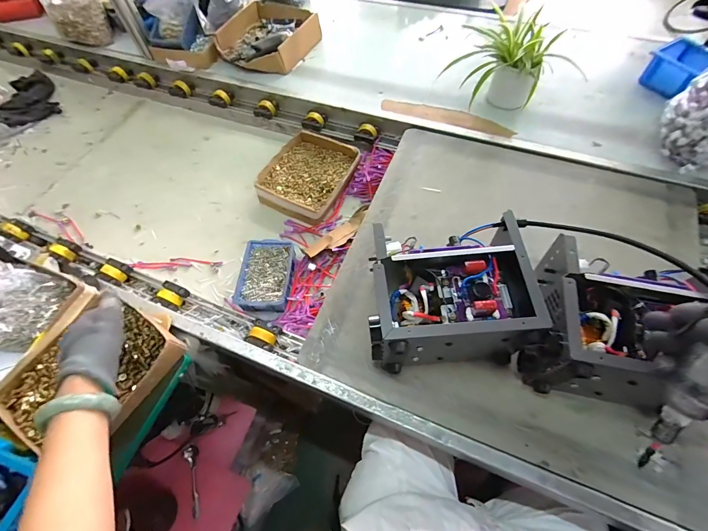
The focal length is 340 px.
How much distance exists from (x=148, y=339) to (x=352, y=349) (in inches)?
12.91

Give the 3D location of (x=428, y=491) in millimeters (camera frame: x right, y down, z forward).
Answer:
(120, 363, 542)

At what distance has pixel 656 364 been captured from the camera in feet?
1.15

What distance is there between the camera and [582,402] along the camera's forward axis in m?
0.50

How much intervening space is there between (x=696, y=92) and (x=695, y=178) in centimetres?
16.4

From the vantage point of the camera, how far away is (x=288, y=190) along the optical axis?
0.80 metres

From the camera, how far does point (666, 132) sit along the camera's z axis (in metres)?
0.70

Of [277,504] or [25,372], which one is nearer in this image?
[25,372]

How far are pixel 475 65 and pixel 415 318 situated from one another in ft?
2.10

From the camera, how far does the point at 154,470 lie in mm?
788

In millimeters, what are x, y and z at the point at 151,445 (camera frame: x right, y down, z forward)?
(-468, 417, 781)

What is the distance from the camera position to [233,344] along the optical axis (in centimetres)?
56.8

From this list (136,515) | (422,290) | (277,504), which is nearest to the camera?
(422,290)

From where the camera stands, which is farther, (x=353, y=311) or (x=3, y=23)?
(x=3, y=23)

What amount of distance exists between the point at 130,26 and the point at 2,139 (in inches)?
19.71

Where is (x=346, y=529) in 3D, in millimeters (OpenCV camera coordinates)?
(-11, 376, 480)

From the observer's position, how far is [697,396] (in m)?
0.32

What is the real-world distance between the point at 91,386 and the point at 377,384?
36.7cm

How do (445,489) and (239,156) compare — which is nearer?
(445,489)

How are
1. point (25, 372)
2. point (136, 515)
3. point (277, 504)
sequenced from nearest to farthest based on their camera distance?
1. point (25, 372)
2. point (136, 515)
3. point (277, 504)

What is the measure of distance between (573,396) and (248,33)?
3.960ft

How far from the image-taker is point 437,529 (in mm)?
438

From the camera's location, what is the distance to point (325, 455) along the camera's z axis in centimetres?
115.1
